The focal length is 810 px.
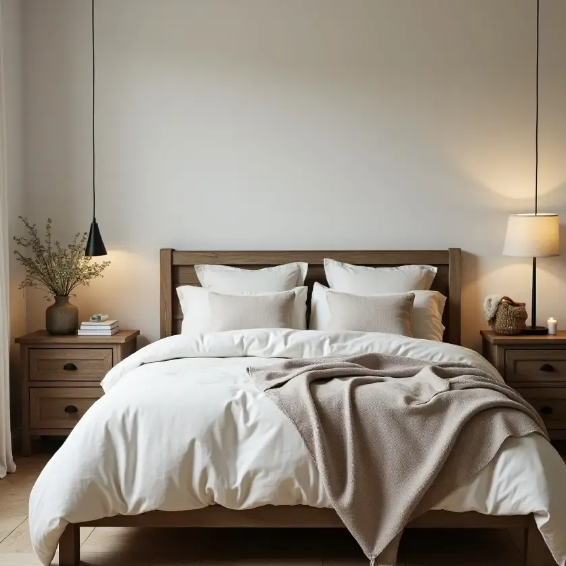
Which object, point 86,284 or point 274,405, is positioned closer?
point 274,405

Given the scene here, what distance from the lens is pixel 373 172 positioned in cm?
497

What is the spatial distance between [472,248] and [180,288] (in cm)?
182

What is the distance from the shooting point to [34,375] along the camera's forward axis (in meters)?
4.64

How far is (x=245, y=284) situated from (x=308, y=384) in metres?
1.62

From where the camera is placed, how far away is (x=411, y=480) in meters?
2.96

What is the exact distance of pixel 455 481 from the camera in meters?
2.93

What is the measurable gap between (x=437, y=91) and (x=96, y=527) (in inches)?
126

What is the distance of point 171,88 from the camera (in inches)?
195

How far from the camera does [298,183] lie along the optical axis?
4981 millimetres

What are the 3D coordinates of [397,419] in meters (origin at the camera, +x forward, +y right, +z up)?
(3.04, 0.43, -0.51)

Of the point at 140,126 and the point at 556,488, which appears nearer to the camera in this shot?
the point at 556,488

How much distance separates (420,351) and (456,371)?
0.45 metres

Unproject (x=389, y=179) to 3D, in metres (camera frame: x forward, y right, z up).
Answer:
(4.96, 0.66, 0.64)

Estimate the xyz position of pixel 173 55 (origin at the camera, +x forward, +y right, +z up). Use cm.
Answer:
(495, -67, 141)

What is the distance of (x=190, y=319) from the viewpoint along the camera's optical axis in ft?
15.3

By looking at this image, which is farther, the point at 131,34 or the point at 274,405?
the point at 131,34

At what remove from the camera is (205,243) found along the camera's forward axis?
503cm

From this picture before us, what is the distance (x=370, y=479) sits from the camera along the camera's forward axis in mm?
2973

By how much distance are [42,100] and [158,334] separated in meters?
1.63

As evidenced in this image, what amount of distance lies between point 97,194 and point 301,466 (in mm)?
2693
